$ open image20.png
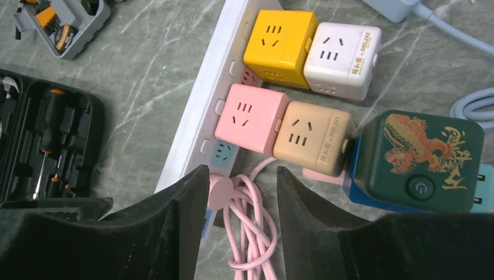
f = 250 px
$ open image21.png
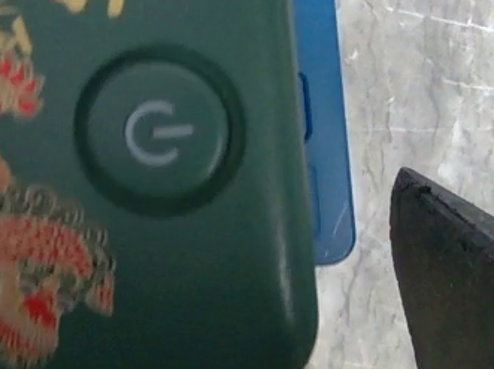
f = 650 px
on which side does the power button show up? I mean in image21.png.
Left.
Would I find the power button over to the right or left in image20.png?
Right.
